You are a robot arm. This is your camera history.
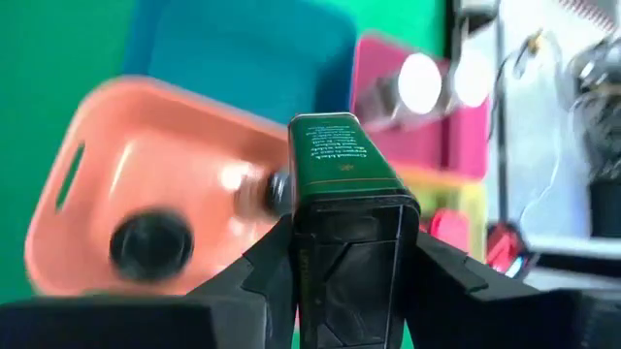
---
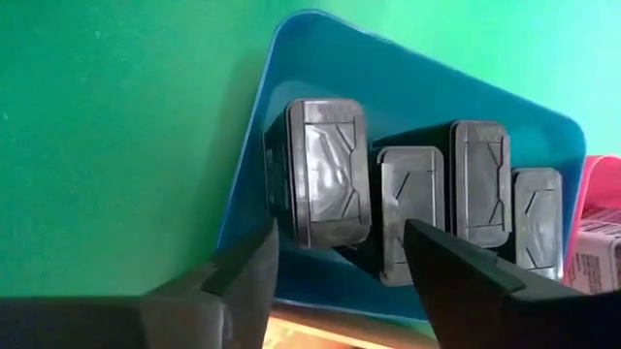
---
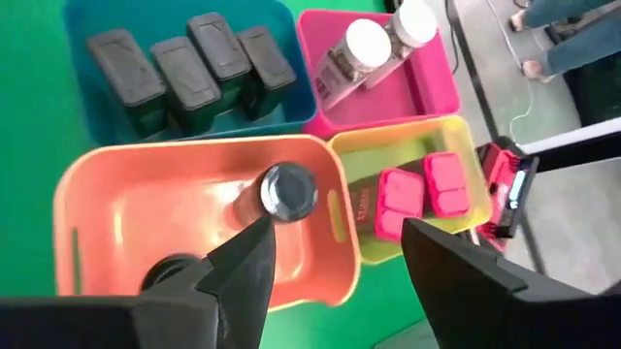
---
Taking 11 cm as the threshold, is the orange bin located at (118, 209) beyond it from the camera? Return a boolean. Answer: true
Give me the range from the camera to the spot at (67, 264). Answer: roughly 20 cm
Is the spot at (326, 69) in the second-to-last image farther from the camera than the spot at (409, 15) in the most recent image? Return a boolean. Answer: false
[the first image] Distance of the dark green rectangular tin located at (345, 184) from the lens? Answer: roughly 8 cm
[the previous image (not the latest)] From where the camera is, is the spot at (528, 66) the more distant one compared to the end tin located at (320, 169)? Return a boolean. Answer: true
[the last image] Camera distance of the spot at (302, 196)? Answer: roughly 23 cm
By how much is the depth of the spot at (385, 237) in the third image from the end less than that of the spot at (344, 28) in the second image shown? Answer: 8 cm
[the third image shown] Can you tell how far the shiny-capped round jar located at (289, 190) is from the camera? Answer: roughly 23 cm
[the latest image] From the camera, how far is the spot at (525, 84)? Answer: roughly 207 cm
